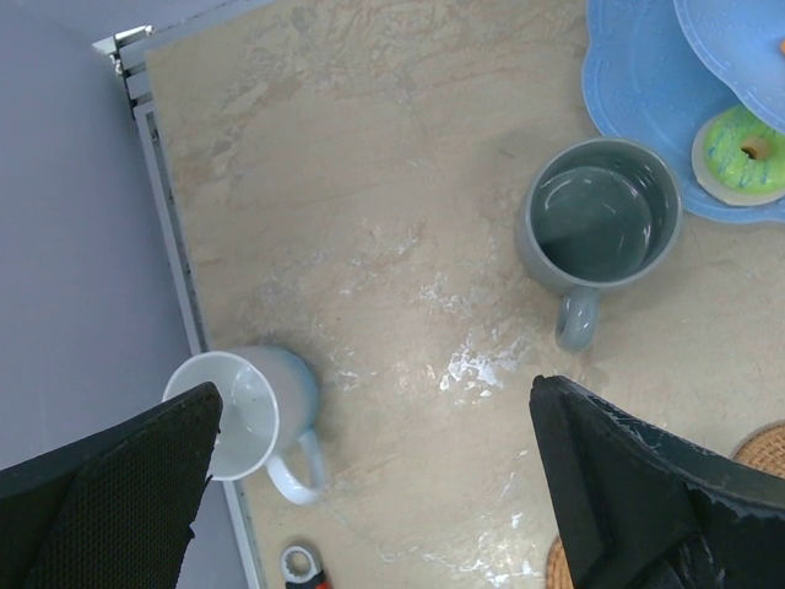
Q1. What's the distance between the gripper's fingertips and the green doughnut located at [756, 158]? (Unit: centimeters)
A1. Estimated at 32.5 centimeters.

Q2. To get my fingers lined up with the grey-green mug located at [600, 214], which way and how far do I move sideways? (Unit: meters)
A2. 0.148 meters right or so.

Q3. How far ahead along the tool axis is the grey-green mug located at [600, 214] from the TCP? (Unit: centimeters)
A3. 22.7 centimeters in the pointing direction.

